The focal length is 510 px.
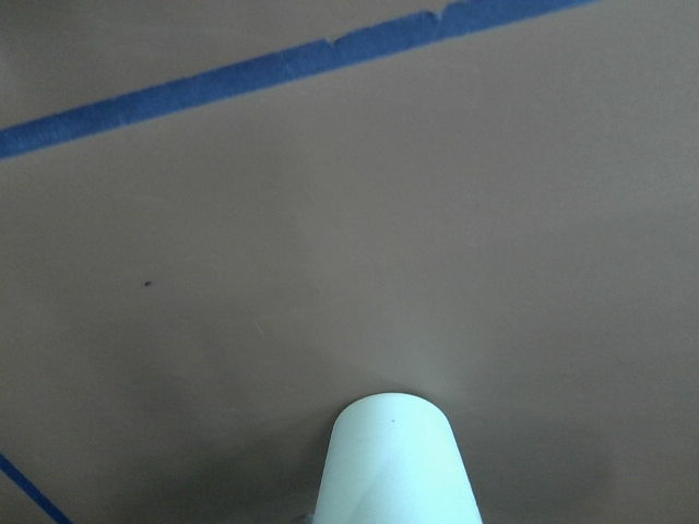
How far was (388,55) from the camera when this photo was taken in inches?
5.81

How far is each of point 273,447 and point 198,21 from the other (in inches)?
8.09

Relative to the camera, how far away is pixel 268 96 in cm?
15.6

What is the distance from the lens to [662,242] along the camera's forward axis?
0.597 ft

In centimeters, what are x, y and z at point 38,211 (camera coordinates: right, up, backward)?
(-11.3, 2.0, -18.4)

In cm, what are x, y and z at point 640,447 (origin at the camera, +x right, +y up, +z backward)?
(14.6, -9.1, -25.4)

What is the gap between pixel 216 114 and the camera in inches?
6.30

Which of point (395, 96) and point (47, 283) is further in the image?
point (47, 283)

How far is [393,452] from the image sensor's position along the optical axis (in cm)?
18.8

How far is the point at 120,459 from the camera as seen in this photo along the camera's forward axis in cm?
27.9

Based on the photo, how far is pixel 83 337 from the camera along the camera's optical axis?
0.732 ft

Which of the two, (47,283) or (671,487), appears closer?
(47,283)

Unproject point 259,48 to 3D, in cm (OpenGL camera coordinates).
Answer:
(-2.6, 6.3, -14.8)

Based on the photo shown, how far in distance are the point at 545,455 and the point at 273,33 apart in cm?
23.6

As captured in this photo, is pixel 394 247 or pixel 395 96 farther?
pixel 394 247

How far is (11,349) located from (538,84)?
0.242 meters

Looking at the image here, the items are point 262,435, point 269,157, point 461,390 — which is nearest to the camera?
point 269,157

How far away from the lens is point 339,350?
0.727 ft

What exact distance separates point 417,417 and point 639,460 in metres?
0.135

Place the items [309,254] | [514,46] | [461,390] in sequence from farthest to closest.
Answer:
[461,390]
[309,254]
[514,46]

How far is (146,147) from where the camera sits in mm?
168

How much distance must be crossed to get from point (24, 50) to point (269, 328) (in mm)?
128

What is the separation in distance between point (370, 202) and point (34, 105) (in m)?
0.112
